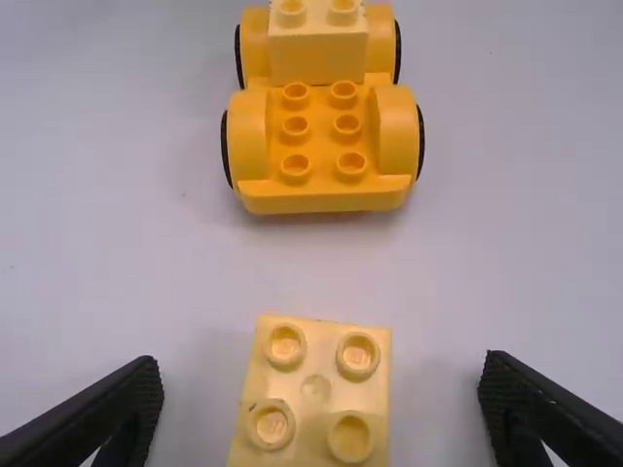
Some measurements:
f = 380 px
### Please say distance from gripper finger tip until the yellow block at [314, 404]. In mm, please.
14 mm

